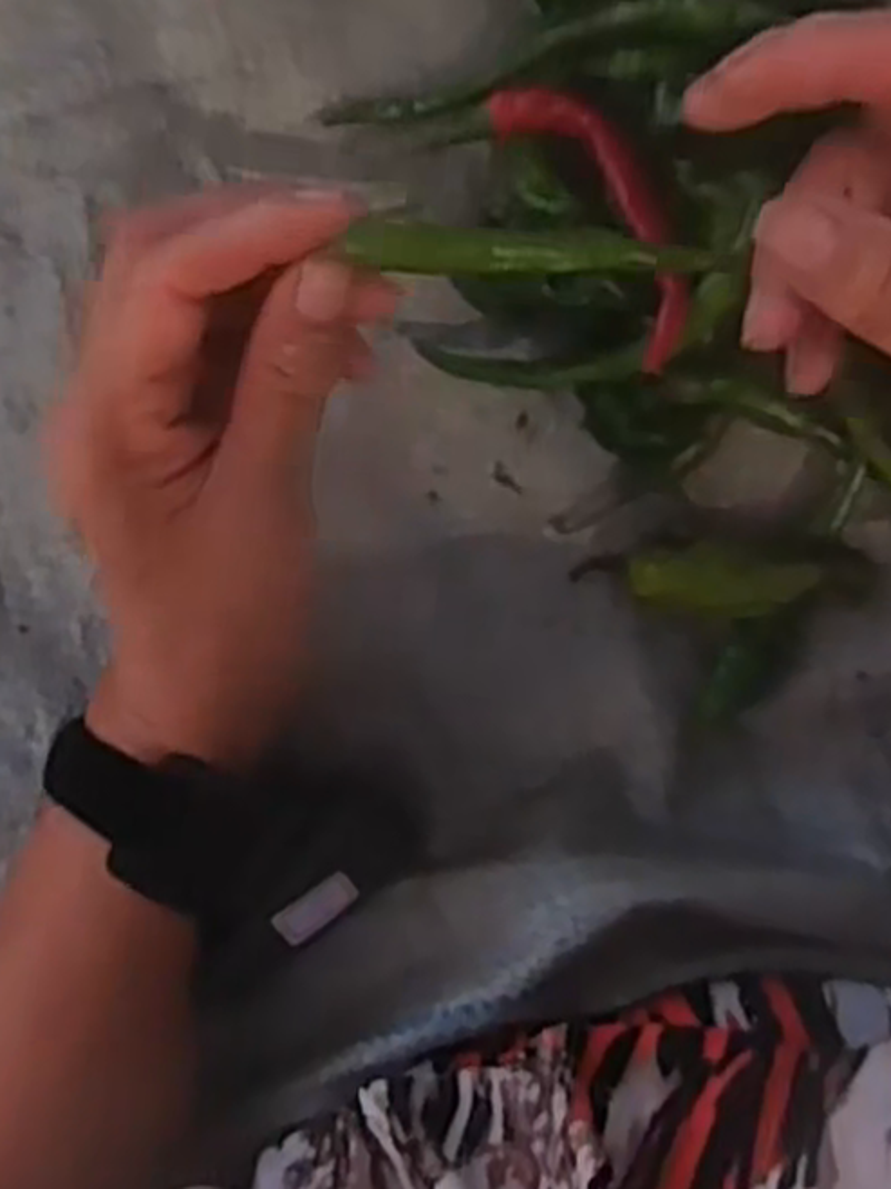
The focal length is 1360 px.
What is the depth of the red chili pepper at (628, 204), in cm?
36.1
